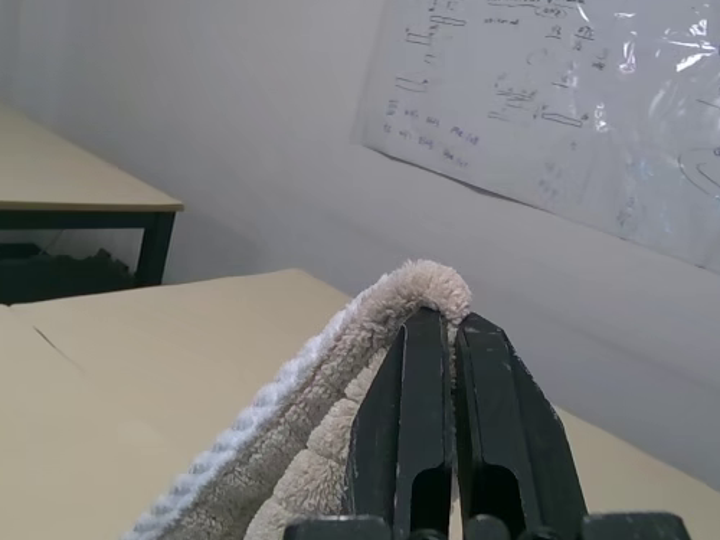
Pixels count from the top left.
which one closer to camera, the surface at (530, 190) or the surface at (10, 81)?
[A] the surface at (10, 81)
[B] the surface at (530, 190)
B
What's the camera depth reading for the surface at (360, 43)?
[A] 1.55 m
[B] 0.89 m
A
Depth-wise, which is further back, the surface at (628, 72) or the surface at (307, 255)?
[A] the surface at (628, 72)
[B] the surface at (307, 255)
B
Which of the two, the surface at (32, 416) or the surface at (330, 32), is further from the camera?
[A] the surface at (330, 32)
[B] the surface at (32, 416)
A
Could you work out the distance between the surface at (10, 81) and the surface at (307, 255)?
[A] 3.14 m
[B] 1.53 m
B
